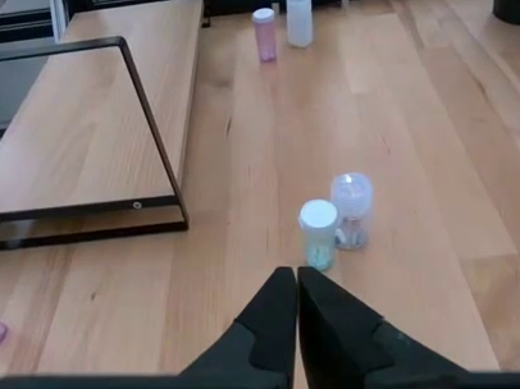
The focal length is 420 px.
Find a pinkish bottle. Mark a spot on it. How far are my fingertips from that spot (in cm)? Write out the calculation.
Where the fingertips would meet: at (304, 281), depth ≈ 10.9 cm
Pinkish bottle: at (265, 14), depth ≈ 51.5 cm
Ahead = object depth - fingertip depth = 51.5 - 10.9 = 40.6 cm
Right of the fingertips ≈ -0.9 cm
Down from the fingertips ≈ -26.4 cm
Straight-line distance = √(ahead² + right² + down²) = √(40.6² + (-0.9)² + (-26.4)²) = 48.4 cm
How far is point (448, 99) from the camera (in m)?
0.464
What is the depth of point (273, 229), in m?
0.372
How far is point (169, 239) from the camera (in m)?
0.378
